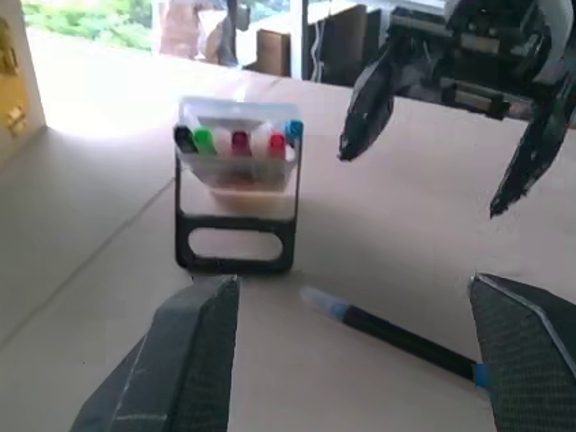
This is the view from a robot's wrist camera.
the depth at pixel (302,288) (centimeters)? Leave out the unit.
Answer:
33.4
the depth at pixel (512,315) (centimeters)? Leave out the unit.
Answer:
8.3
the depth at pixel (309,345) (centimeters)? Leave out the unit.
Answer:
29.3
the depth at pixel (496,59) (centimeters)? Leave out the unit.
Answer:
27.9
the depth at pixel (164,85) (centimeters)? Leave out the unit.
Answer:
60.9
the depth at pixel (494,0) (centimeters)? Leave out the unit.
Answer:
26.5
